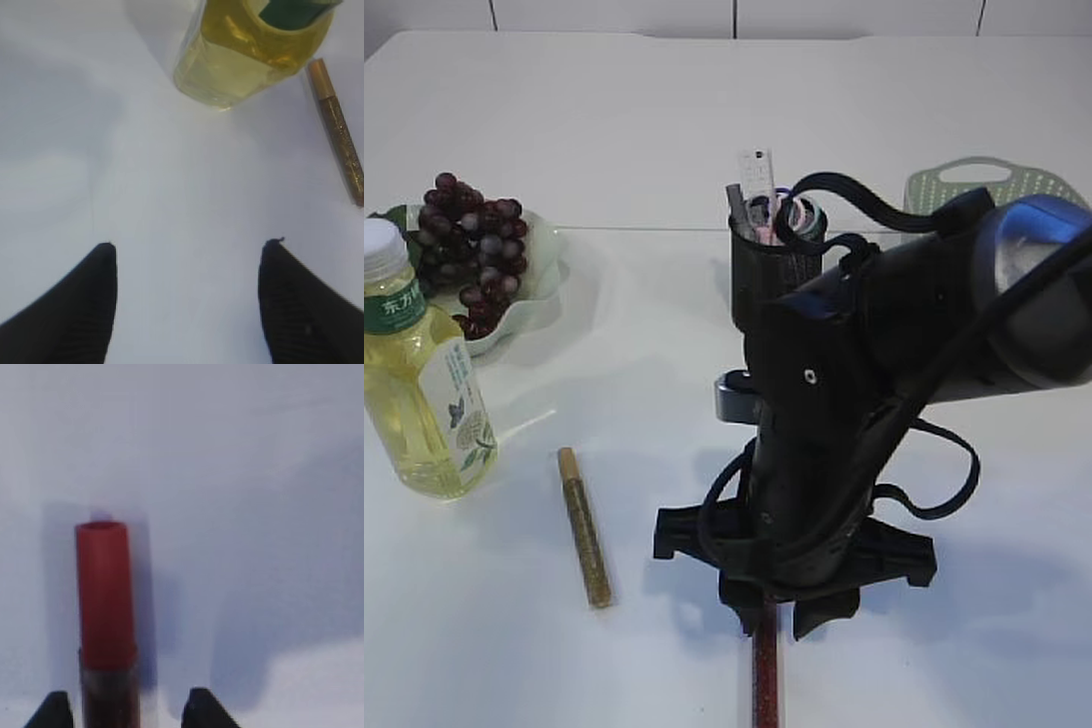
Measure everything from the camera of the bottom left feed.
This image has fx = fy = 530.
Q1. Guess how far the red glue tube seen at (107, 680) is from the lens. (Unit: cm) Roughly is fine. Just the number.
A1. 12

